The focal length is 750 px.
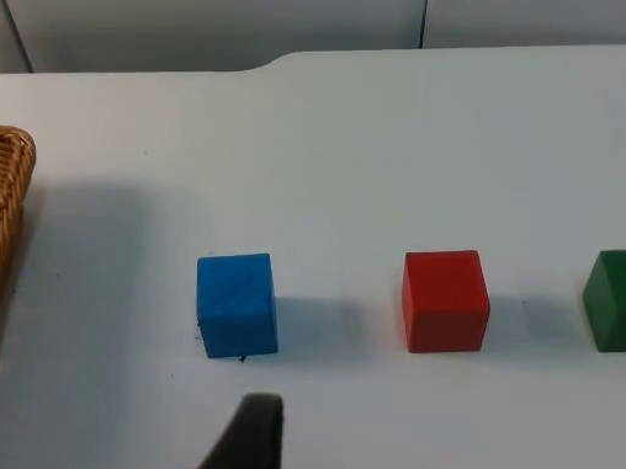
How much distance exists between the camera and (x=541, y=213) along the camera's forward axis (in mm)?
564

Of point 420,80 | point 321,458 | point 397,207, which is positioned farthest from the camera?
point 420,80

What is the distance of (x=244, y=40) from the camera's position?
737 mm

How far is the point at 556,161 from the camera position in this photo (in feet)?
1.968

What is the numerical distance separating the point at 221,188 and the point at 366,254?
0.427ft

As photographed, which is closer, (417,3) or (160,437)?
(160,437)

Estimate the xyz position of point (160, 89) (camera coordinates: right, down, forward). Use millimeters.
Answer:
(-135, -129, 672)

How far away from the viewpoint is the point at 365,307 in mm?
512

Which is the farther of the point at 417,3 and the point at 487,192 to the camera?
the point at 417,3

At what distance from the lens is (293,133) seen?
62.9 centimetres

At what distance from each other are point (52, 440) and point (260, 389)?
12.8 centimetres

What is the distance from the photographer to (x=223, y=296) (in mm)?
460

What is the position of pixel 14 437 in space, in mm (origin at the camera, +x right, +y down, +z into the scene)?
(-180, 123, 455)

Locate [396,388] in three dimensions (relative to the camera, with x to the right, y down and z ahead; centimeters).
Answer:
(5.2, 9.7, 47.1)

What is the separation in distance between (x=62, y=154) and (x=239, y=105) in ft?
0.503

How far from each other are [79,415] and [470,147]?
360 mm

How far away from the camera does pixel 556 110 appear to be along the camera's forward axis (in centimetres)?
64.0

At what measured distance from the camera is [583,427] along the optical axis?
45.0 centimetres

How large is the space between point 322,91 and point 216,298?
0.272 meters

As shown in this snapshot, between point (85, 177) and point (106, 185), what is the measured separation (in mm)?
20

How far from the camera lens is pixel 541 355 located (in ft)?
1.588

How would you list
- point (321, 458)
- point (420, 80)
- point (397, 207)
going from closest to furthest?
point (321, 458) → point (397, 207) → point (420, 80)

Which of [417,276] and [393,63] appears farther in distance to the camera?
[393,63]
